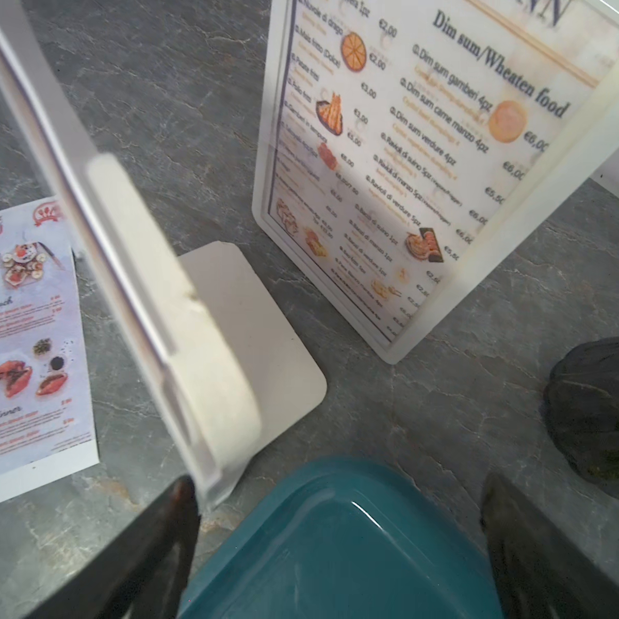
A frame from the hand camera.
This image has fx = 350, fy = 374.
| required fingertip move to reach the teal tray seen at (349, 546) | right 0.2in / down 5.5in / forward 2.8in |
